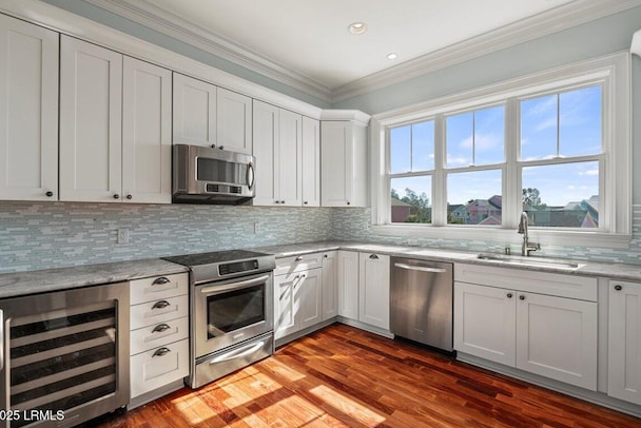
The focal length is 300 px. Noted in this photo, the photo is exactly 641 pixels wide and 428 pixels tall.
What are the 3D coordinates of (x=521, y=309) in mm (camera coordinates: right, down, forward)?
(1554, 737, 2352)

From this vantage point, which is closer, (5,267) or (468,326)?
(5,267)

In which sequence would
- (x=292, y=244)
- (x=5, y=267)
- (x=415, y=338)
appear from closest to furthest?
(x=5, y=267) → (x=415, y=338) → (x=292, y=244)

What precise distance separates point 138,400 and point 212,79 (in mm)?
2524

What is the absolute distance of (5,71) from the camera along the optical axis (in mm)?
1675

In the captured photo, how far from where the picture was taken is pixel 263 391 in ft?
7.33

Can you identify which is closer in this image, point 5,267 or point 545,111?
point 5,267

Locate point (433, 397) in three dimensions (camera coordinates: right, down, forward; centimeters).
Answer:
(80, 130, 216)

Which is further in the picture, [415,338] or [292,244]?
[292,244]

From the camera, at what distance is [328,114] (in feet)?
12.2

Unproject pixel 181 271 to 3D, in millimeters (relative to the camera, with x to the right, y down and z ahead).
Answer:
(-1007, 416, 2176)

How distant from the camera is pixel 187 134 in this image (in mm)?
2465

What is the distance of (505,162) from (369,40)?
183 centimetres

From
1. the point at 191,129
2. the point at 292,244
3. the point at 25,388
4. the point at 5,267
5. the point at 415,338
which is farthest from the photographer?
the point at 292,244

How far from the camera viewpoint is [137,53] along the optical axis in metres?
2.17

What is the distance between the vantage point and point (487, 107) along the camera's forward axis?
10.4 ft

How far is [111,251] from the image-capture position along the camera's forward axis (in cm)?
232

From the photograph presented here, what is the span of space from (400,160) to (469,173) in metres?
0.87

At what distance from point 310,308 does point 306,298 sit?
13 centimetres

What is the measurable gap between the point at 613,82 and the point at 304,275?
309 centimetres

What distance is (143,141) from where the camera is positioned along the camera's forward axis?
7.32 feet

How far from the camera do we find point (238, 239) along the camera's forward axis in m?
3.21

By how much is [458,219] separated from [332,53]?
90.4 inches
